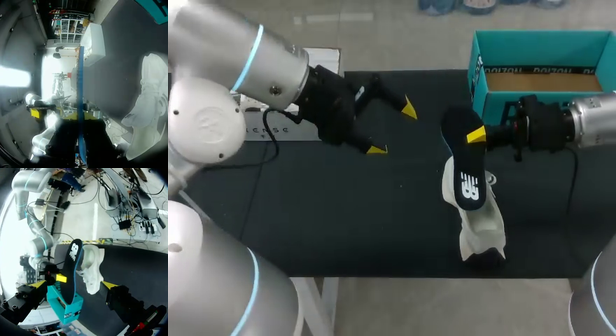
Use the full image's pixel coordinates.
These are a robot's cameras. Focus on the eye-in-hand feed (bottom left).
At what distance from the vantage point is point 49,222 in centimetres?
284.4

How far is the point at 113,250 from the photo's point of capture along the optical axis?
1.250ft

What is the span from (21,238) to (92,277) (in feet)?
9.902

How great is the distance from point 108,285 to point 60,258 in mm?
757

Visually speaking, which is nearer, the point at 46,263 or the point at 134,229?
the point at 46,263

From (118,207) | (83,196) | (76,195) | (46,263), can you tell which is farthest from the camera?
(76,195)

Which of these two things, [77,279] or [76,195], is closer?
[77,279]

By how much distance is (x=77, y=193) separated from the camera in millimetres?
2016

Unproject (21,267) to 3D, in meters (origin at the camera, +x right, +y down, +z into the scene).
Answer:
(-2.475, 0.603, 2.112)

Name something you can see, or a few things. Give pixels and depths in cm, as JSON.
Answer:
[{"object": "insole", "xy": [69, 269], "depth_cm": 25.1}]

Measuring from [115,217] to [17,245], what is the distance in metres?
3.168

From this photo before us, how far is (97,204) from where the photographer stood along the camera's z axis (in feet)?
4.720

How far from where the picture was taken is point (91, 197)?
1.580m

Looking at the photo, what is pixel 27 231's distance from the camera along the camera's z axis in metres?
2.176

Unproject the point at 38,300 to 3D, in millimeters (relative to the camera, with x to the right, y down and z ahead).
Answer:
(-55, 60, 63)

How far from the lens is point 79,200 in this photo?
194.0cm

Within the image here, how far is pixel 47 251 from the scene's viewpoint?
9.885ft

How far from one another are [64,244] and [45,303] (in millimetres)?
3554
